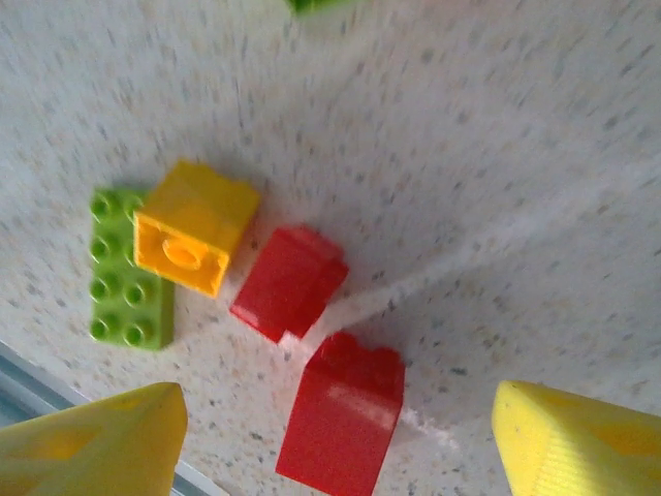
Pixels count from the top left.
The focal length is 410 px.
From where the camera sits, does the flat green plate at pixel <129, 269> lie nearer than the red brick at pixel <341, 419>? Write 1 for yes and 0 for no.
0

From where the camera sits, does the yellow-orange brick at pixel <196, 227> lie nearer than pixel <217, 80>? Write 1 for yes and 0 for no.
1

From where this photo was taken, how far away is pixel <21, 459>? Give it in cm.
Roughly 6.1 cm.

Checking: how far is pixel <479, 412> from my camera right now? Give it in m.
Its depth is about 0.145 m.

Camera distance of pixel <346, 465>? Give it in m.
The depth is 0.123 m.

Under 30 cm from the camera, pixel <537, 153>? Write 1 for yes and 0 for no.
1

